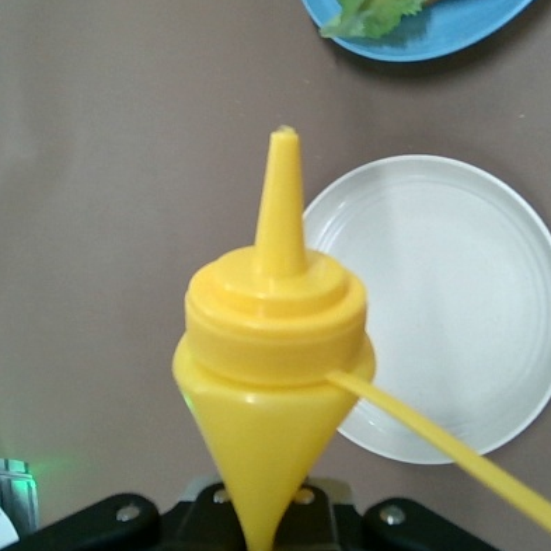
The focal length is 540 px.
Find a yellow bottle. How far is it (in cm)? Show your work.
Position in the image: (272, 368)
Opposite edges: (185, 321), (357, 401)
Span in the image = √((357 − 185)² + (401 − 321)²) = 190 px
Physical span ≈ 3.7 cm
Depth = focal length × physical span / span in the image = 540 × 3.7 / 190 = 10.5 cm
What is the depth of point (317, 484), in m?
0.125
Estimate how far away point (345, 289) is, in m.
0.111
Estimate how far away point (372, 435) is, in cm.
36.7
